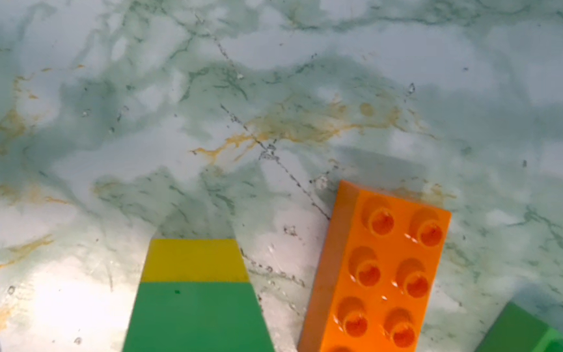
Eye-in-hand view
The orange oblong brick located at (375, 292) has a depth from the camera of 16 centimetres.
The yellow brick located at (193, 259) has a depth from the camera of 14 centimetres.
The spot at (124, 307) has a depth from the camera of 16 centimetres.
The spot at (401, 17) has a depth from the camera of 17 centimetres.
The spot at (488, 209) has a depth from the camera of 19 centimetres.
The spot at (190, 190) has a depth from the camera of 16 centimetres.
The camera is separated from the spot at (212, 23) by 15 centimetres.
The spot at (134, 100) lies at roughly 15 centimetres from the camera.
